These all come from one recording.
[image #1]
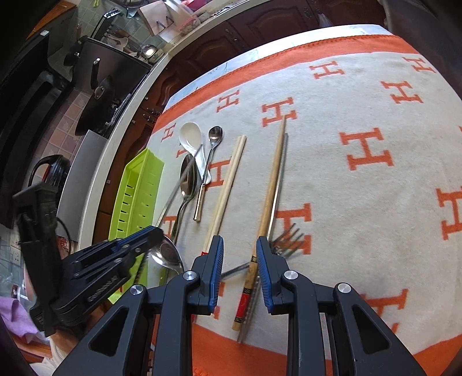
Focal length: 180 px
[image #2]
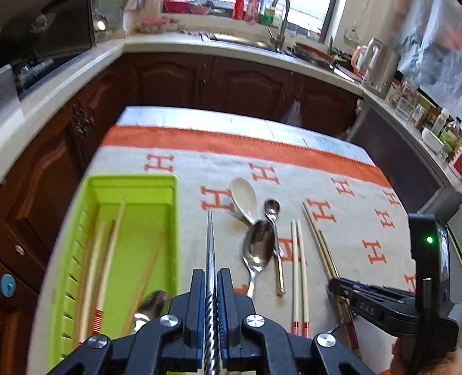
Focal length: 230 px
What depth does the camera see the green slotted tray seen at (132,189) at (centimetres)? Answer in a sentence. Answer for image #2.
Measured from the camera, the green slotted tray seen at (132,189) is 27.5 cm away.
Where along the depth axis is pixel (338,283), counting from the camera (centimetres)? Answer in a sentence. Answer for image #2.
The picture puts pixel (338,283) at a depth of 24.1 cm.
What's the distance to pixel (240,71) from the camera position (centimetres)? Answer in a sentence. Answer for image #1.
Pixel (240,71) sits 30.3 cm from the camera.
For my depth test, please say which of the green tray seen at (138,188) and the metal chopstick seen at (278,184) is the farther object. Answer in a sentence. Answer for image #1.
For the green tray seen at (138,188) versus the metal chopstick seen at (278,184), the deeper object is the green tray.
